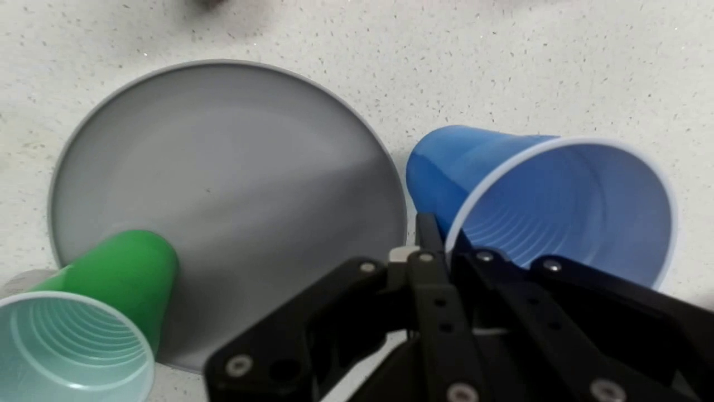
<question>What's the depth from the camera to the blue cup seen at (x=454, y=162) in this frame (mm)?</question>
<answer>178</answer>
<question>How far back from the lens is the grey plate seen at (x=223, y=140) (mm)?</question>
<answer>299</answer>
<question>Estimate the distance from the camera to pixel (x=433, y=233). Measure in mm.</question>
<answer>150</answer>
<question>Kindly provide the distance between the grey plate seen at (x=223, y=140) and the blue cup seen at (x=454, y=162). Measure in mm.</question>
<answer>187</answer>
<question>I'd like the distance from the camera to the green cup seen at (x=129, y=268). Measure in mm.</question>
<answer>250</answer>
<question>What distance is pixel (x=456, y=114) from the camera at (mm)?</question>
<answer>323</answer>
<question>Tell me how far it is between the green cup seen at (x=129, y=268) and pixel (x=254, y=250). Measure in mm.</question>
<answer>98</answer>
